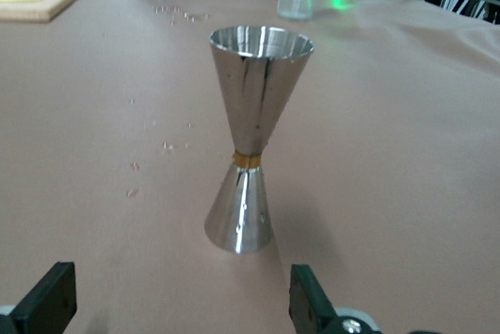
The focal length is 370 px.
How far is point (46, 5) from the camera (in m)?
0.614
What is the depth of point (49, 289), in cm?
12.7
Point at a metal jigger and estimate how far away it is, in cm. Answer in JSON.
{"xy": [259, 61], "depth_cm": 14.7}
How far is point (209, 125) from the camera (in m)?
0.328
